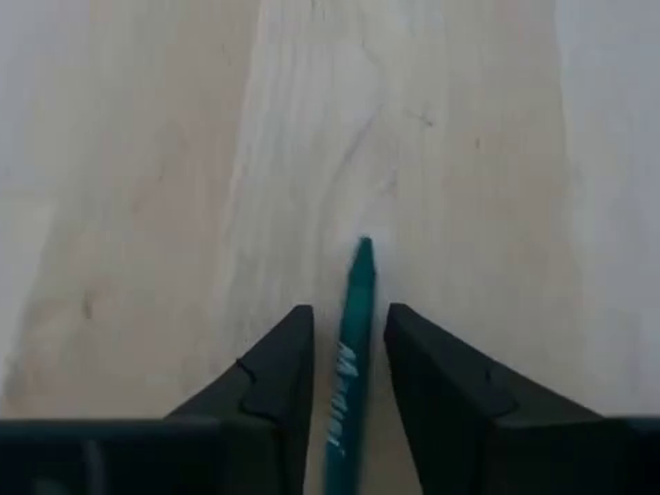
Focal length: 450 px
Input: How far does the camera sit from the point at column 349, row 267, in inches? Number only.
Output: 4.1
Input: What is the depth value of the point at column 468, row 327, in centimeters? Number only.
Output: 10.4
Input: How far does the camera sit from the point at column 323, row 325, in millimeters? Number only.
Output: 101
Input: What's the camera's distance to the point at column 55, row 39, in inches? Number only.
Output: 4.9
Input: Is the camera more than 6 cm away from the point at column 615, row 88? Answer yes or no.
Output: Yes
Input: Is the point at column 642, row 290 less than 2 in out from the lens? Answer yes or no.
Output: No
